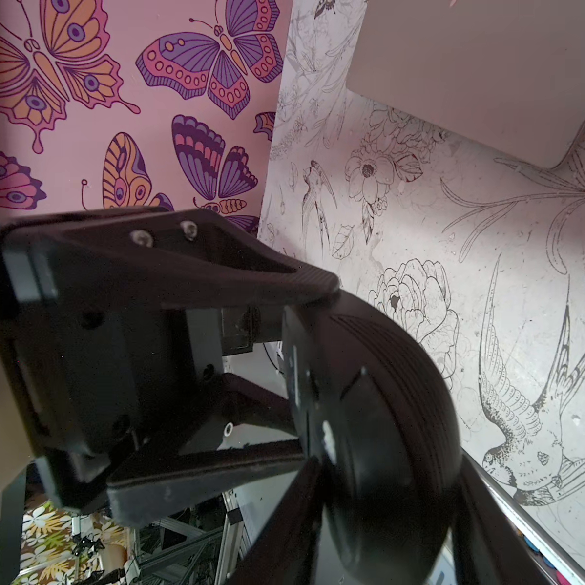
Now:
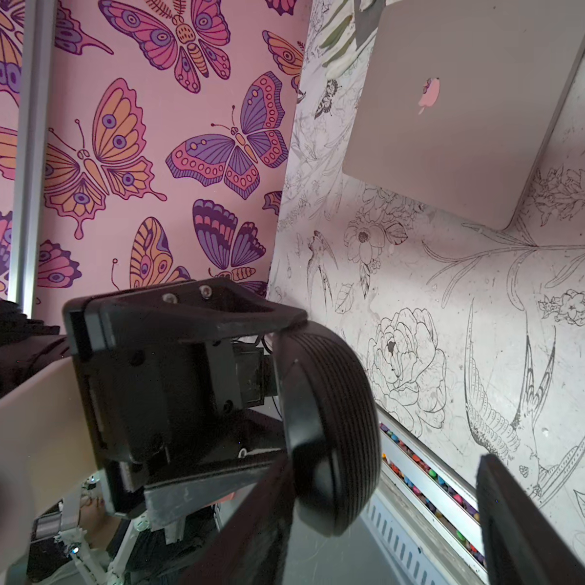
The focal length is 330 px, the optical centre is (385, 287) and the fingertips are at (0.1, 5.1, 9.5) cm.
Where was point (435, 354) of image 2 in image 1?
[447, 315]
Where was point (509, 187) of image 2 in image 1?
[570, 113]
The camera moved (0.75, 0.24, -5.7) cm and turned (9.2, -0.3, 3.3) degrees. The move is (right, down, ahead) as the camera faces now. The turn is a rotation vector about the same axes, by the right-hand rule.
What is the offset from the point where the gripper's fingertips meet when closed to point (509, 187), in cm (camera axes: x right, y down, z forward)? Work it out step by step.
In image 1: (570, 113)
Lens distortion: small
Corrected for the turn = (570, 113) rotated by (-9.2, 0.3, -3.3) degrees = (551, 166)
Parallax in x = 551 − 509 = 42 px
Pixels from centre = 551 − 385 = 166 px
Depth = (focal length × move right − pixels from centre × move ahead) / parallax = (330 × 0.75 − 166 × (-5.7)) / 42 = (247.5 − (-946.2)) / 42 = 1193.7 / 42 = 28.4 cm
Right of the camera ≈ 10.6 cm
Down from the camera ≈ -8.0 cm
Offset = (right, down, depth) − fingertips = (10.6, -8.0, 28.4) − (0.1, 5.1, 9.5) = (10.5, -13.1, 18.9) cm
Is that point where the fingertips would close? no
